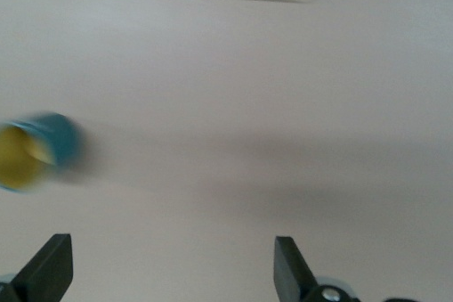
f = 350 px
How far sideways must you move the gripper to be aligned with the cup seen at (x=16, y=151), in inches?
8.8 in to the left.
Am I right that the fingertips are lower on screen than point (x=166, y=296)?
No.
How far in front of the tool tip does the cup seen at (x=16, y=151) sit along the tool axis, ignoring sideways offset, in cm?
28.1 cm.
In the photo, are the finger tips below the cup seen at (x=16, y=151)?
Yes.
